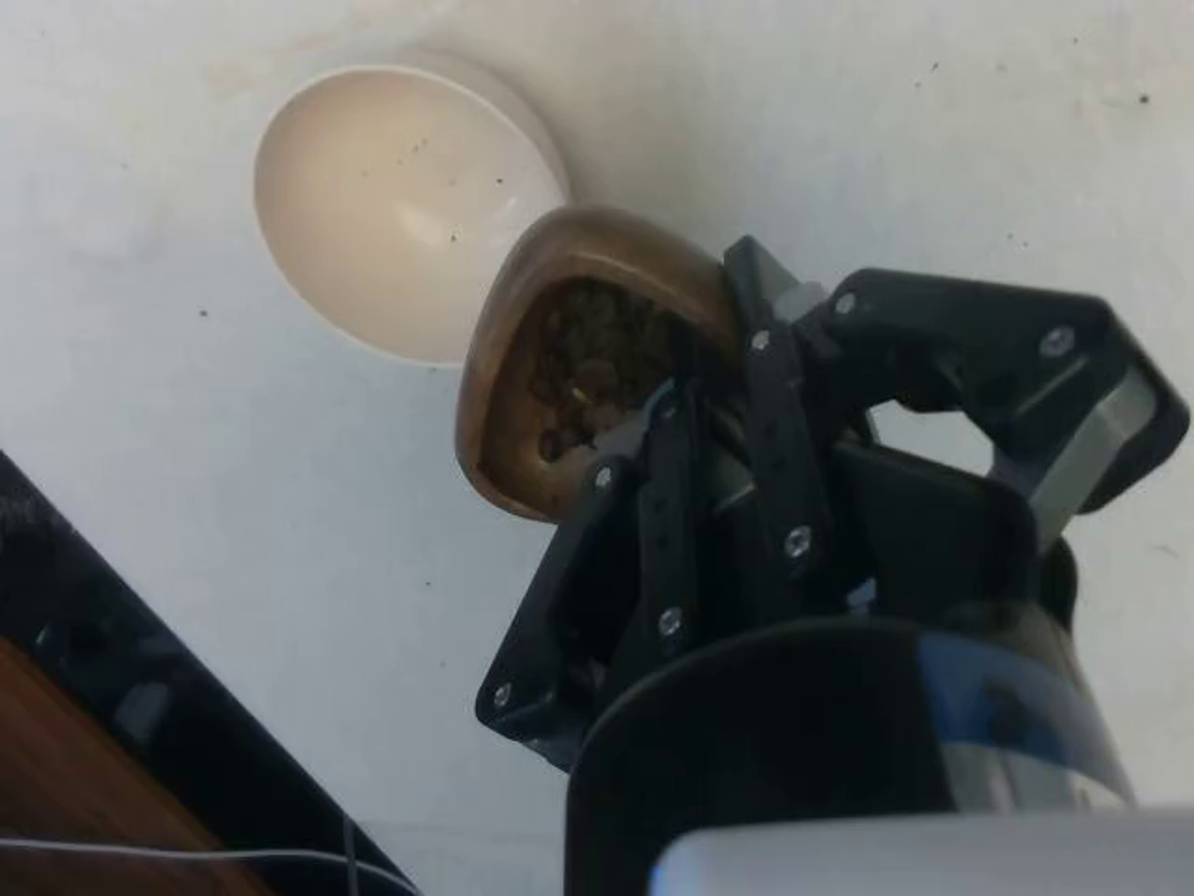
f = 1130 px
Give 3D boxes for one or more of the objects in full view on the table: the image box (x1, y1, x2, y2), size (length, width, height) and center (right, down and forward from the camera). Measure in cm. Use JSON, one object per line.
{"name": "white bowl", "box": [254, 56, 567, 364], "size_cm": [11.7, 9.6, 5.7], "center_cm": [-6.8, -9.9, 42.2]}

